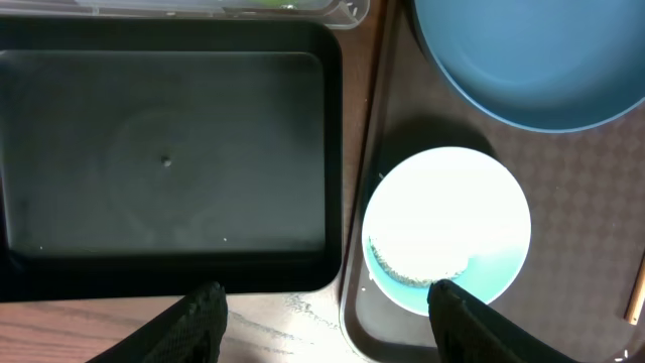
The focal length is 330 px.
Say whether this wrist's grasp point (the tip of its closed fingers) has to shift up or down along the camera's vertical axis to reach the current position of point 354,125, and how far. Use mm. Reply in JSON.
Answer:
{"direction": "up", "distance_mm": 79}

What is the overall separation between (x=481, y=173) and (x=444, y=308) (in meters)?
0.181

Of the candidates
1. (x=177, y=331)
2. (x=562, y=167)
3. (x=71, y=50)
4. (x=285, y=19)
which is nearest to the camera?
(x=177, y=331)

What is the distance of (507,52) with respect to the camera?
0.263 meters

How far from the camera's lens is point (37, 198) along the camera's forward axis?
9.96 inches

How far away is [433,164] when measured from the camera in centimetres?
24.1

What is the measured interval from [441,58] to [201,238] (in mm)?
238

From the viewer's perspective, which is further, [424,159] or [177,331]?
[424,159]

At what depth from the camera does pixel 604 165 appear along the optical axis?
0.279 m

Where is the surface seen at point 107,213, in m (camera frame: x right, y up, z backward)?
(-0.173, -0.025, -0.257)

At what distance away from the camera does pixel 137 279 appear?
26.2 centimetres

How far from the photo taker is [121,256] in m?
0.261

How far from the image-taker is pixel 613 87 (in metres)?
0.242

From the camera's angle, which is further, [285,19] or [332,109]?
[332,109]

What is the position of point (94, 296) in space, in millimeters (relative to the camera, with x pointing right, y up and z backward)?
(-165, -82, -232)

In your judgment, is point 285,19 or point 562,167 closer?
point 285,19

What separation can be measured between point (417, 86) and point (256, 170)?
0.146 meters

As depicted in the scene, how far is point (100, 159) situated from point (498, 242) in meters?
0.314

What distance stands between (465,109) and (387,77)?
7.0cm

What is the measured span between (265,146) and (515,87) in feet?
0.684

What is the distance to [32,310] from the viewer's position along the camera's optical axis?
0.867ft

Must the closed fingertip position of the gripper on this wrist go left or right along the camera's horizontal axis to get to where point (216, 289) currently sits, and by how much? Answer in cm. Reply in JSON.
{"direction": "left", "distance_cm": 3.1}

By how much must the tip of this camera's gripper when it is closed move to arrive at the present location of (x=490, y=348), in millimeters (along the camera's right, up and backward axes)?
(32, 3, 35)

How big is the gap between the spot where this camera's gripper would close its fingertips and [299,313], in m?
0.199

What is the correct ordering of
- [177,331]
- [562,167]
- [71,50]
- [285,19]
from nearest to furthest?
1. [177,331]
2. [285,19]
3. [71,50]
4. [562,167]

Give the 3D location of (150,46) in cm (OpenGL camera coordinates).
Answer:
(-13.1, 10.2, -24.4)

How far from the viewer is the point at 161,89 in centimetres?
25.1
